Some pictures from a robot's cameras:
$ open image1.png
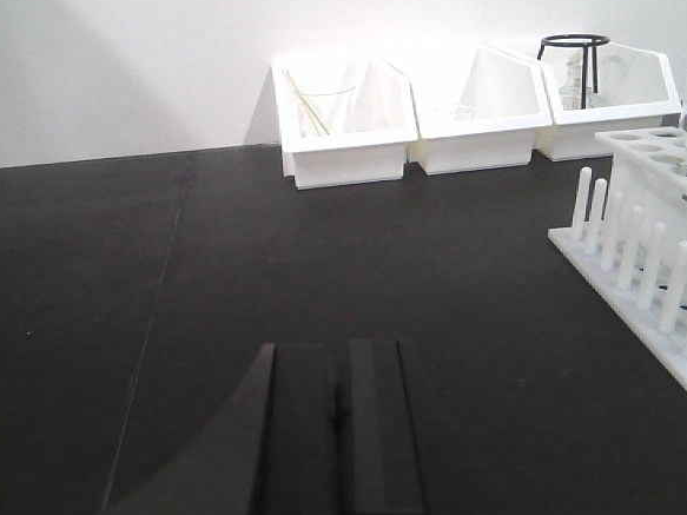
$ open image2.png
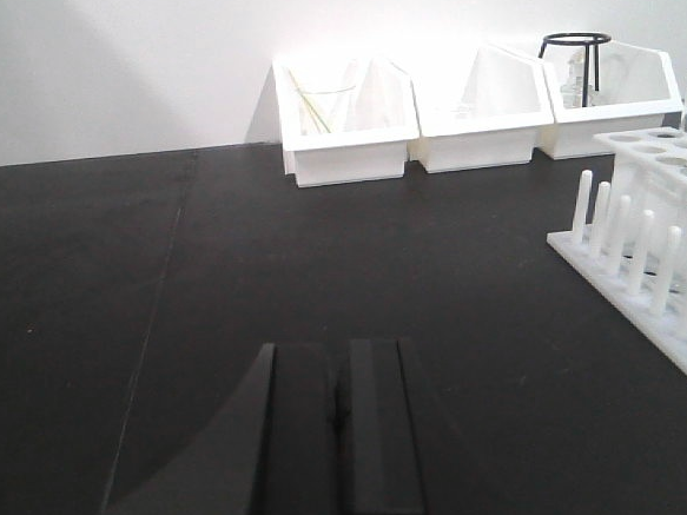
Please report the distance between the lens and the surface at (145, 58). Roughly 80.0 cm from the viewpoint.
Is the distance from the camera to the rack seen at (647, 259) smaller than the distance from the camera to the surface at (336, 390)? No
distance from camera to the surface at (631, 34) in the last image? Estimated at 88.3 cm.
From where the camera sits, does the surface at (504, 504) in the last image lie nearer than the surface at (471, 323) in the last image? Yes
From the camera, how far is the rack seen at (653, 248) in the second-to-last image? It's roughly 42.4 cm from the lens.
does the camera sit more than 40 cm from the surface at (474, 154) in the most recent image Yes
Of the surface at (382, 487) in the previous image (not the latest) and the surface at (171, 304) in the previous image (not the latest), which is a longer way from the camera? The surface at (171, 304) in the previous image (not the latest) is deeper.
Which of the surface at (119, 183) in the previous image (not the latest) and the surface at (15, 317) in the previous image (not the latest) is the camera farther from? The farther one is the surface at (119, 183) in the previous image (not the latest).
